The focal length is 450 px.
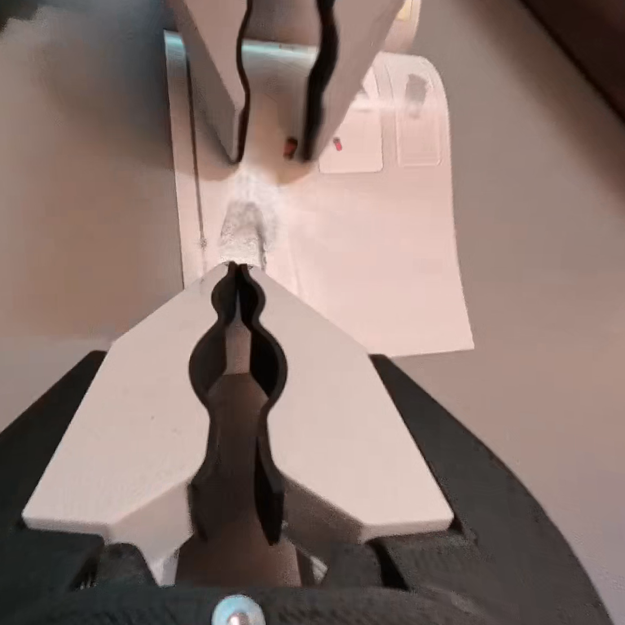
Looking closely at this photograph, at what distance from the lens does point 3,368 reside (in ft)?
0.393

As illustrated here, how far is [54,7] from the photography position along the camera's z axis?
6.06 inches

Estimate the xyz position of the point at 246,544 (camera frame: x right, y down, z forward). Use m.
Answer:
(-0.021, 0.068, 0.133)

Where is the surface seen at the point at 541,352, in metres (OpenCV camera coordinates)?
(0.083, 0.015, 0.189)

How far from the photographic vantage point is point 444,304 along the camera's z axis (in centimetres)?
17.9

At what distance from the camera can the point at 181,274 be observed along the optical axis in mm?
146

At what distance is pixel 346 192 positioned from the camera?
0.581 ft

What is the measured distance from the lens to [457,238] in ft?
0.622

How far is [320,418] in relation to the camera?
8.1 cm

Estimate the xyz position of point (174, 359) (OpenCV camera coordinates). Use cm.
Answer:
(-2.9, 1.0, 8.9)

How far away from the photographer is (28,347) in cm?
12.4

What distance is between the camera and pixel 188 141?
0.160 meters
